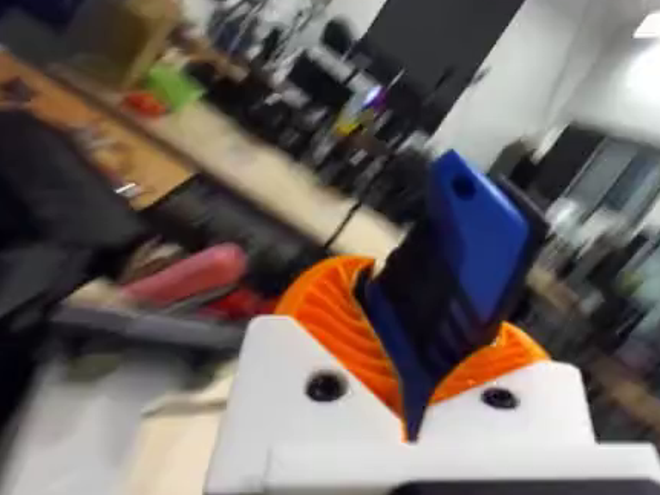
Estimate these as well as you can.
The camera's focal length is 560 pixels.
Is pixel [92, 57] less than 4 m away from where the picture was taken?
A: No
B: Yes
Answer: B: Yes
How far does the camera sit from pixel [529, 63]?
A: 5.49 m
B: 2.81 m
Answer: A: 5.49 m
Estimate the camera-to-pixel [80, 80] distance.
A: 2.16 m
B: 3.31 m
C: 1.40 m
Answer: A: 2.16 m
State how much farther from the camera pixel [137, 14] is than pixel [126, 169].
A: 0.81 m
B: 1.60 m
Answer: A: 0.81 m
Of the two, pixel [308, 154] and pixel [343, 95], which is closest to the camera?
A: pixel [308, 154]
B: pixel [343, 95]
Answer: A: pixel [308, 154]
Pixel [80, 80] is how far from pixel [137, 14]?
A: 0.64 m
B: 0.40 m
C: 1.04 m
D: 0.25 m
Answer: B: 0.40 m
